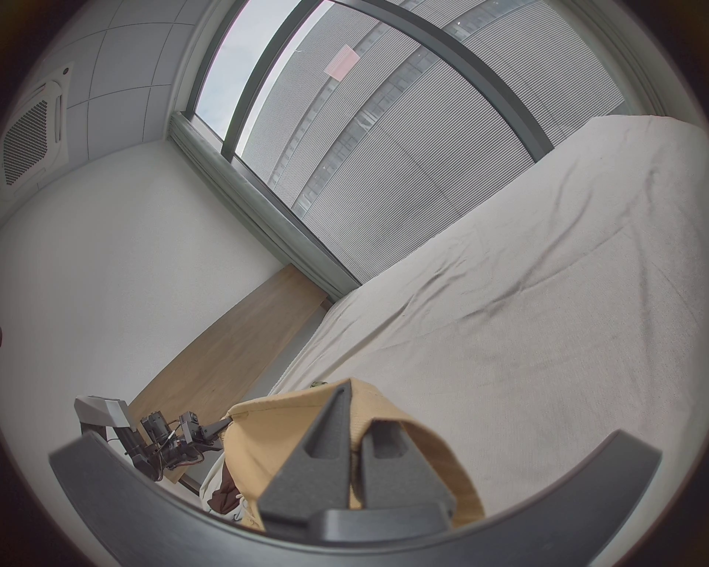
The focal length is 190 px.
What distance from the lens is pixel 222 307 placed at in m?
1.028

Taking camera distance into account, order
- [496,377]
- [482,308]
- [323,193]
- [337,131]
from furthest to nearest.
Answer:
1. [323,193]
2. [337,131]
3. [482,308]
4. [496,377]

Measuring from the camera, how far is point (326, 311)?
4.791 ft

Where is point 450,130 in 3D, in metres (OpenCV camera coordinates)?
(0.481, -0.762, 0.730)

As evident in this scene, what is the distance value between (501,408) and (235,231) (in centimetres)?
169.5

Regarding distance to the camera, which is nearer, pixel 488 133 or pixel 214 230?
pixel 488 133

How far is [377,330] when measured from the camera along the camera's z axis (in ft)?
1.864

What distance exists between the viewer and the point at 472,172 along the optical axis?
2.591 feet

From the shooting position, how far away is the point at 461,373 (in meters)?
0.247

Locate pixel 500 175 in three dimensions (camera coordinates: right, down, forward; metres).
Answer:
(0.736, -0.546, 0.731)

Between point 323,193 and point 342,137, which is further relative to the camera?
point 323,193

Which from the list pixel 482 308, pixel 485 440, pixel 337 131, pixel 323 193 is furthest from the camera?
pixel 323 193

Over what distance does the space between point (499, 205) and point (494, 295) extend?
0.475 meters

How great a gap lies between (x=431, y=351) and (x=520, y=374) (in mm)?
173

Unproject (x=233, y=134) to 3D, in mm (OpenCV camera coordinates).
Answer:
(-968, -1202, 1126)

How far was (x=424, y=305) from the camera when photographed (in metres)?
0.481

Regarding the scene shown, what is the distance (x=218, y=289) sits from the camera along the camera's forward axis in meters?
1.056

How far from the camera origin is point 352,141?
3.115 ft

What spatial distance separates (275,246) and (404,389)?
4.389 ft

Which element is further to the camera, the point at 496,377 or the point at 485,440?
the point at 496,377

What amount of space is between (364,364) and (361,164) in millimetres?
1043

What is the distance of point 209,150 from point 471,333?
192.9 centimetres

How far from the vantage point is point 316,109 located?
2.963ft
